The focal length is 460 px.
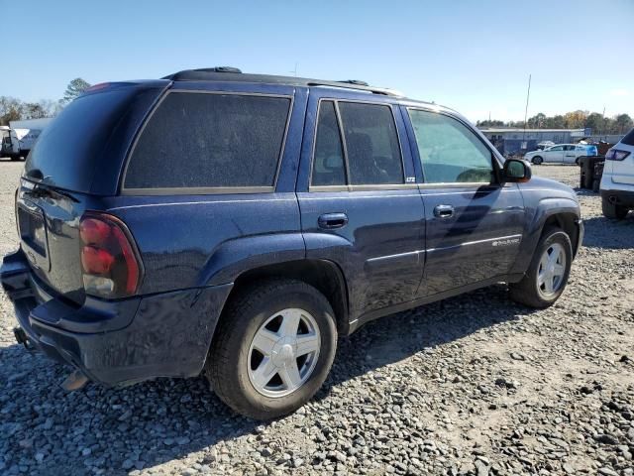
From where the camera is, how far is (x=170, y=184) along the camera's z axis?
7.50 ft

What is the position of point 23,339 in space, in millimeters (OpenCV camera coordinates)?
(-1746, 604, 2744)

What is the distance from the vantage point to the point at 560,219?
15.3ft

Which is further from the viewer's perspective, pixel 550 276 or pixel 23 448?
pixel 550 276

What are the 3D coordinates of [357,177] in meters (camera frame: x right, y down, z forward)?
(0.26, -0.40, 3.03)

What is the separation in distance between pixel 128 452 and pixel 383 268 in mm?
1841

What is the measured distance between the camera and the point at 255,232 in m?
2.46

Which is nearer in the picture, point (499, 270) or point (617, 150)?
point (499, 270)

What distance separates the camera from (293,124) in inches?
108

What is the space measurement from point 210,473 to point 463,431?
1426 millimetres

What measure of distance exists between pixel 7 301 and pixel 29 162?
223 cm

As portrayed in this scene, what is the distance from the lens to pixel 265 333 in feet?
8.61

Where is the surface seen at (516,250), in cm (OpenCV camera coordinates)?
(177, 11, 409)

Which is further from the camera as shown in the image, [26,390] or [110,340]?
[26,390]

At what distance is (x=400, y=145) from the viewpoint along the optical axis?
333 cm

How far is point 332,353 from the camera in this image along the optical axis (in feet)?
9.61

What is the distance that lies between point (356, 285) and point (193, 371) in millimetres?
1120

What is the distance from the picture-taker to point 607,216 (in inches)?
373

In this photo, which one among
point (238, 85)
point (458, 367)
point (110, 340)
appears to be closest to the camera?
point (110, 340)

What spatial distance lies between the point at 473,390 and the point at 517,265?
1519 millimetres

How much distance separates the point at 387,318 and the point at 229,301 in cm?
212

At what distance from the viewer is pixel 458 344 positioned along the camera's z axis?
379cm

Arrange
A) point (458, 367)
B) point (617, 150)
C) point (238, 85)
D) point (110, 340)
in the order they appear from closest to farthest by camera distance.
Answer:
point (110, 340), point (238, 85), point (458, 367), point (617, 150)
